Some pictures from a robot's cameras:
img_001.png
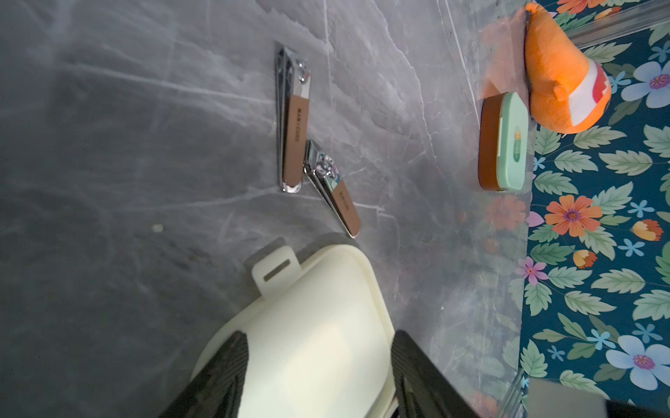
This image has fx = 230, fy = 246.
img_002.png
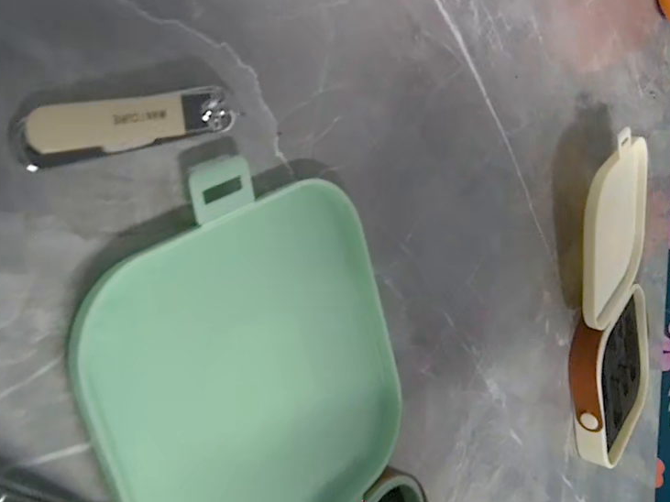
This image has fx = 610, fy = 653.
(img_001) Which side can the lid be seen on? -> right
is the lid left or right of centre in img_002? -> left
